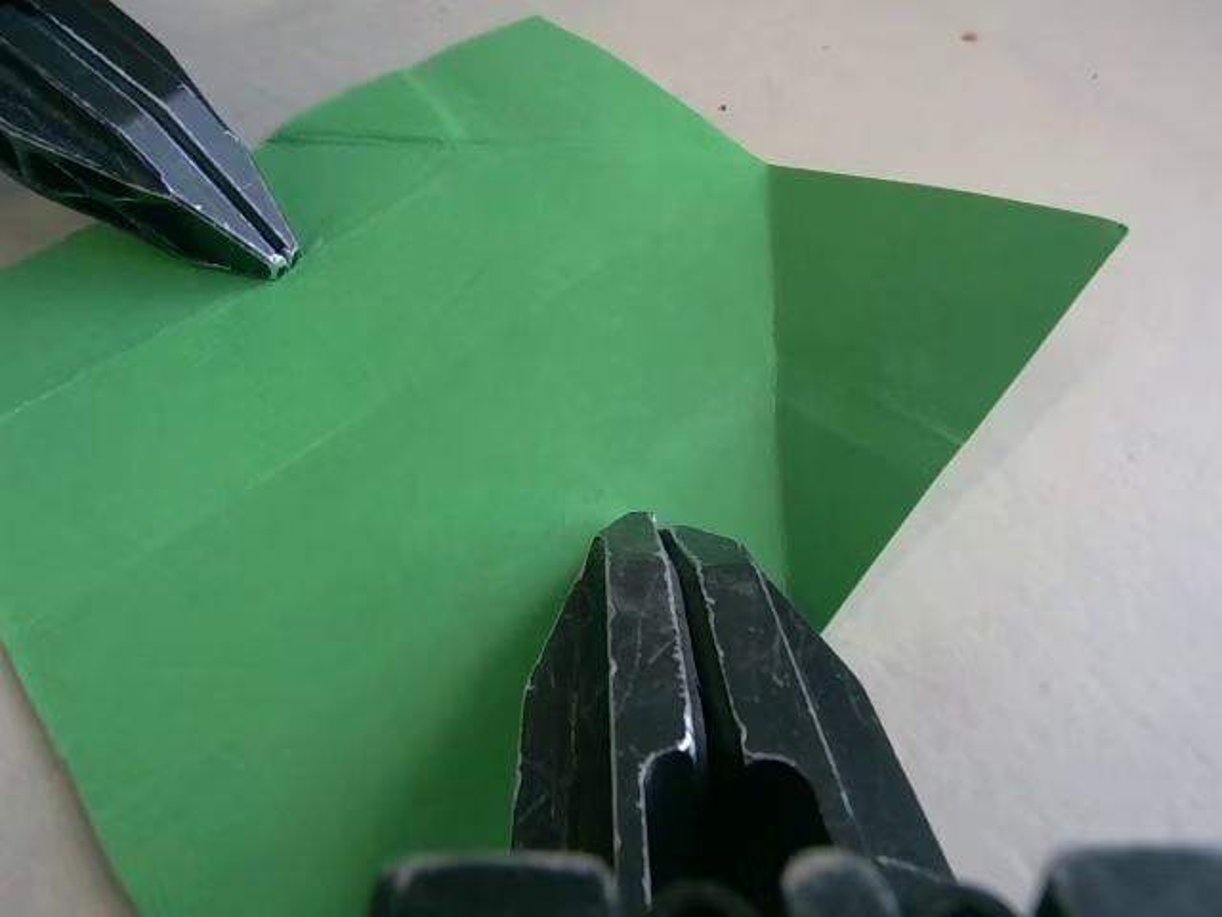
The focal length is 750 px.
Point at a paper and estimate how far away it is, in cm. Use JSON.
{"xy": [308, 501], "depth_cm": 10.6}
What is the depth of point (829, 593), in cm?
9.8
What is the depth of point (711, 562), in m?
0.08
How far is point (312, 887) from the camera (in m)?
0.08
